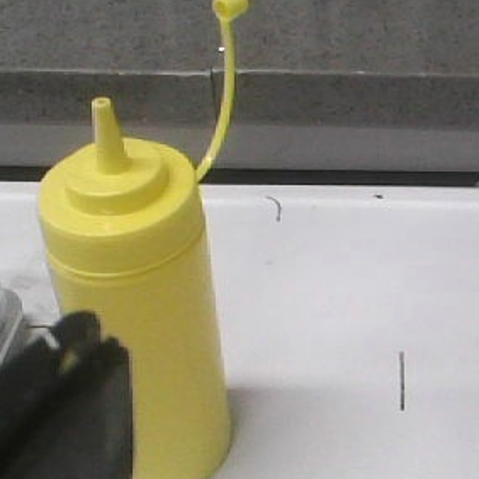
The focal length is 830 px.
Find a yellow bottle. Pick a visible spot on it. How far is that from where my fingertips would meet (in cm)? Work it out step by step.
Where the fingertips would meet: at (365, 366), depth ≈ 11.7 cm
Yellow bottle: at (121, 206), depth ≈ 30.6 cm
Ahead = object depth - fingertip depth = 30.6 - 11.7 = 18.9 cm
Right of the fingertips ≈ -8.4 cm
Down from the fingertips ≈ -0.7 cm
Straight-line distance = √(ahead² + right² + down²) = √(18.9² + (-8.4)² + (-0.7)²) = 20.7 cm
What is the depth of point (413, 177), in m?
0.59
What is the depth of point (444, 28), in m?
0.58
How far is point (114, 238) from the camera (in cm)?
30.1
